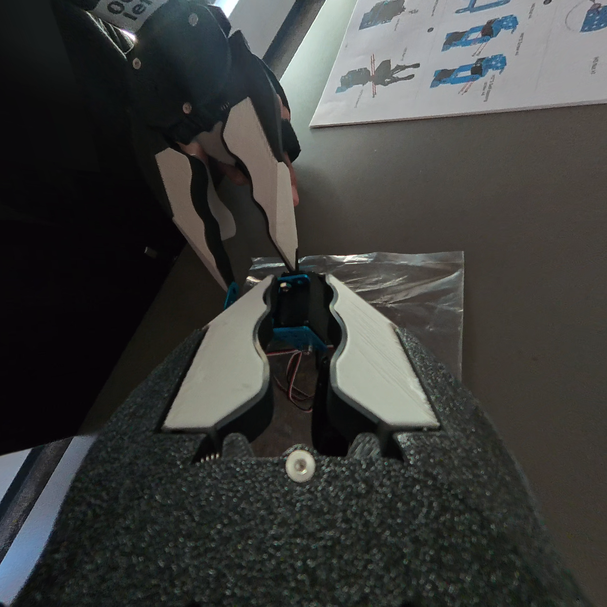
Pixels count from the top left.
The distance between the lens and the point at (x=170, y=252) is 28.8 cm.
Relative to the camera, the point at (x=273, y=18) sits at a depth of 166.8 cm.
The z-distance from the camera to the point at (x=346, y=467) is 5.1 cm.
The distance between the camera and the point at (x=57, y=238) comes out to 20.5 cm.
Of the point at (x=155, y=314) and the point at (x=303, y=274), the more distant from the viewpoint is the point at (x=155, y=314).
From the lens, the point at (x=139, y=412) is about 6.6 cm away.
